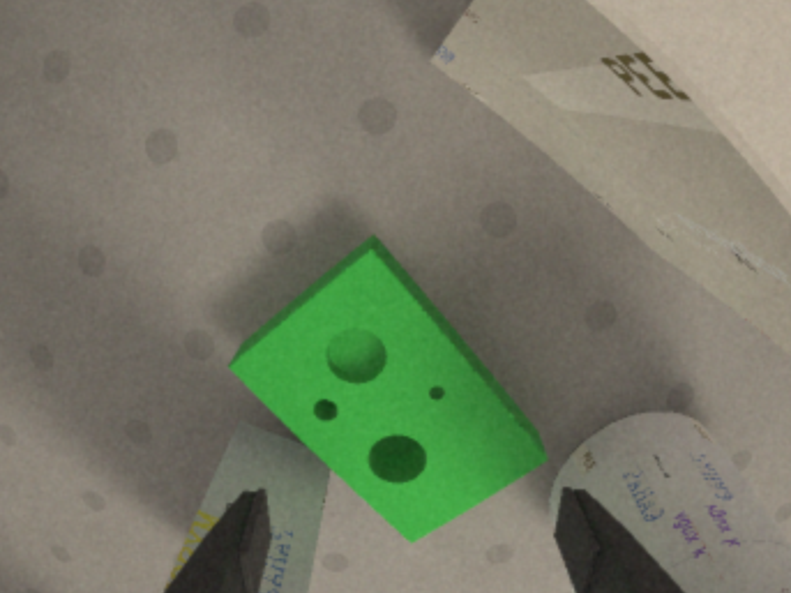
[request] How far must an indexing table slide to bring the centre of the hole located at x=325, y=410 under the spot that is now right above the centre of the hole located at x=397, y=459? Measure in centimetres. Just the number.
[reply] 3.0
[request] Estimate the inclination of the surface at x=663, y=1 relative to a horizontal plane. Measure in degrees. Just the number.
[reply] 0
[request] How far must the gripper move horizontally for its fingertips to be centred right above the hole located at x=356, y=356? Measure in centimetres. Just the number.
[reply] 1.8
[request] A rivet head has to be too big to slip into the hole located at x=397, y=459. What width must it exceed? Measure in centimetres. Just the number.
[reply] 2.0
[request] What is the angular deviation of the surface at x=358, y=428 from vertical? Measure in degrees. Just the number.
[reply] 90
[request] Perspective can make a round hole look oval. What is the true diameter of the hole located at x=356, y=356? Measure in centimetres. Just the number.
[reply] 1.9
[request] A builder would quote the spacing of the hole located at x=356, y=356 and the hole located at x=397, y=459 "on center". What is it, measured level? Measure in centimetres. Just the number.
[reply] 4.0
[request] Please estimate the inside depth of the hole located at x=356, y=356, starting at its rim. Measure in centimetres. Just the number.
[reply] 0.6
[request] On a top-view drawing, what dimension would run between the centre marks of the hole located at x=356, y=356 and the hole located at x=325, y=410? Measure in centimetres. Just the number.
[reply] 2.2
